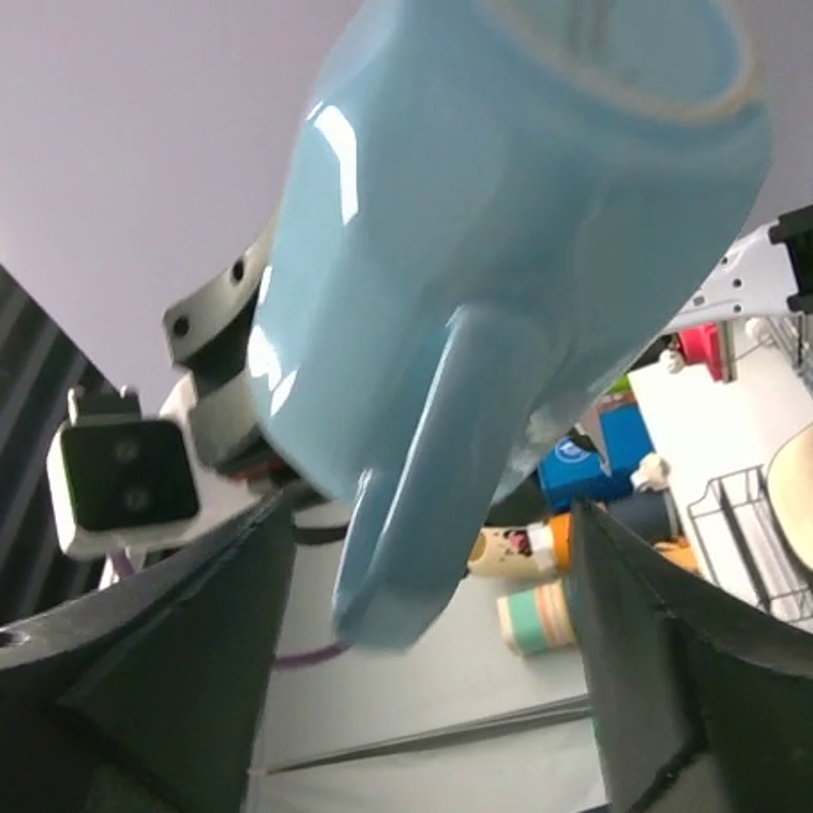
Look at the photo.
How far are the tips of the gripper jaws from the light blue mug at pixel (525, 171)? Roughly is fine. approx. 79 mm
